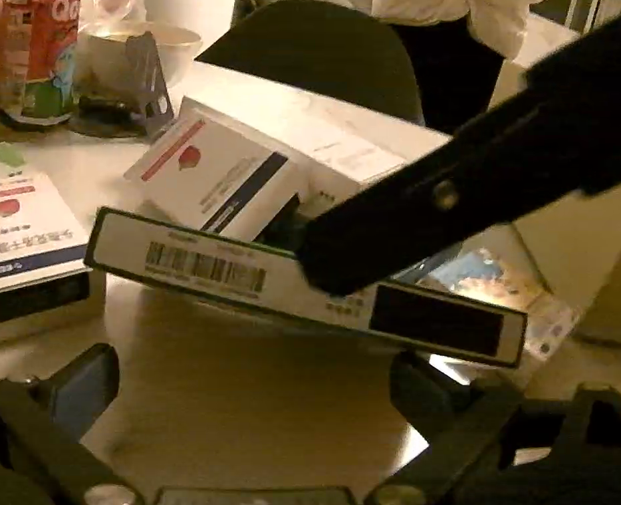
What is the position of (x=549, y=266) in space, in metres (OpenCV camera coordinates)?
(0.167, 0.011, 0.316)

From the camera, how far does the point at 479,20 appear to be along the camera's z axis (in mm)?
859

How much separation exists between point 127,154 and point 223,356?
0.645ft

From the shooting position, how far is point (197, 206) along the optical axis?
23.8 centimetres

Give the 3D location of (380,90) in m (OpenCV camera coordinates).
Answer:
(0.127, -0.283, 0.832)

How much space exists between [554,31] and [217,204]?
5.061 meters

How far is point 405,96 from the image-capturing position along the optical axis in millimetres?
832

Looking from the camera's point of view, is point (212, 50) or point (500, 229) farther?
point (212, 50)

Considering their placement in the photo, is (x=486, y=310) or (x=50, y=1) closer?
(x=486, y=310)

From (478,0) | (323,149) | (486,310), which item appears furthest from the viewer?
(478,0)

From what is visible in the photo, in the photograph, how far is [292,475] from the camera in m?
0.161

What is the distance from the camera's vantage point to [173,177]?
0.251 m

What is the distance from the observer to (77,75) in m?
0.387

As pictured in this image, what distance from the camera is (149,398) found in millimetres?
171

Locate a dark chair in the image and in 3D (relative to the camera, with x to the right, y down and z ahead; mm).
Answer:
[318,51], at (20, -363, 847)

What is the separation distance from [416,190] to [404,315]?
0.061 metres

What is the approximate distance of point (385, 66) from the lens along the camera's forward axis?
0.840 metres

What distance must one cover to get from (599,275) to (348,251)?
0.223 metres
